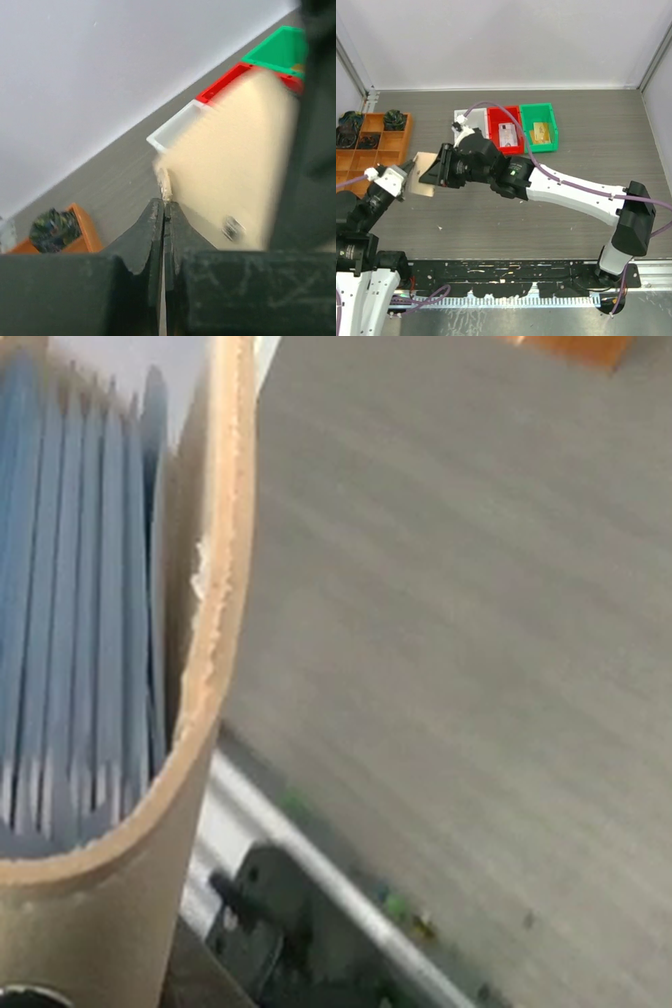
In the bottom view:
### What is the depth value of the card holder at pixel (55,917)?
About 7.6 centimetres.

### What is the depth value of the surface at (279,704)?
About 51.7 centimetres.

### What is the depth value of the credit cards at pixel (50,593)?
About 8.9 centimetres.

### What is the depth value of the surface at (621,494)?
About 41.3 centimetres.

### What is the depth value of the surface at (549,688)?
About 42.6 centimetres.

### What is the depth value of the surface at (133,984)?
About 8.8 centimetres.

